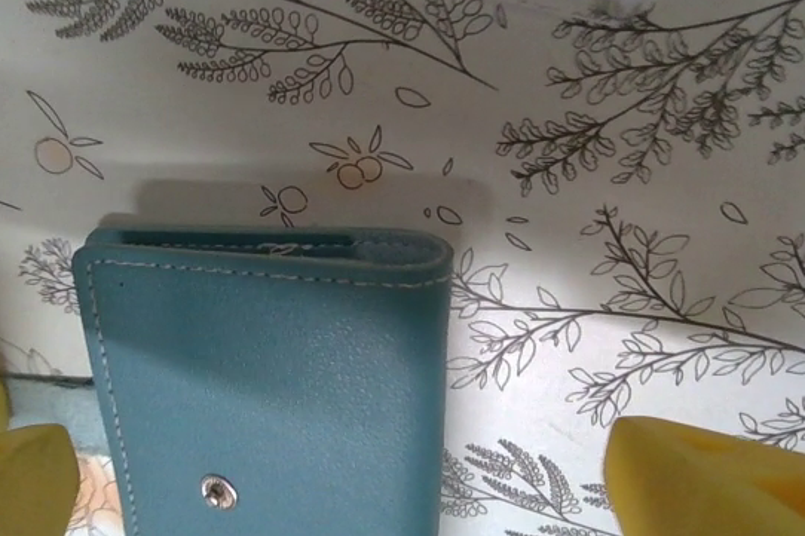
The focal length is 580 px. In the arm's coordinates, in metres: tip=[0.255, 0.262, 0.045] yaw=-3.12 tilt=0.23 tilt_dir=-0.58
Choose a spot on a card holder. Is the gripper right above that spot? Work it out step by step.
Card holder: at (268, 361)
Where the gripper would land: (353, 400)
Offset right in the picture ≈ -0.016 m
Offset up in the picture ≈ 0.006 m
Picture right, in the arm's axes = (cos(yaw), sin(yaw)) = (cos(-3.12), sin(-3.12)) = (-1.000, -0.022)
Picture up, in the arm's axes = (-sin(yaw), cos(yaw)) = (0.022, -1.000)
Move = offset right * picture right + offset up * picture up = -0.016 * (-1.000, -0.022) + 0.006 * (0.022, -1.000) = (0.016, -0.006) m
Target = tip + move = (0.255, 0.262) + (0.016, -0.006) = (0.271, 0.256) m
Length of the move = sqrt(0.016^2 + (-0.006)^2) = 0.017 m
Lined up (within 0.02 m)? 0.017 < 0.02, so yes
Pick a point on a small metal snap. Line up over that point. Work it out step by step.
Small metal snap: at (219, 493)
Where the gripper would land: (353, 400)
Offset right in the picture ≈ -0.029 m
Offset up in the picture ≈ -0.028 m
Picture right, in the arm's axes = (cos(yaw), sin(yaw)) = (cos(-3.12), sin(-3.12)) = (-1.000, -0.022)
Picture up, in the arm's axes = (-sin(yaw), cos(yaw)) = (0.022, -1.000)
Move = offset right * picture right + offset up * picture up = -0.029 * (-1.000, -0.022) + (-0.028) * (0.022, -1.000) = (0.028, 0.029) m
Target = tip + move = (0.255, 0.262) + (0.028, 0.029) = (0.283, 0.291) m
Length of the move = sqrt(0.028^2 + 0.029^2) = 0.040 m
Lined up before moving (within 0.02 m)? 0.040 >= 0.02, so no
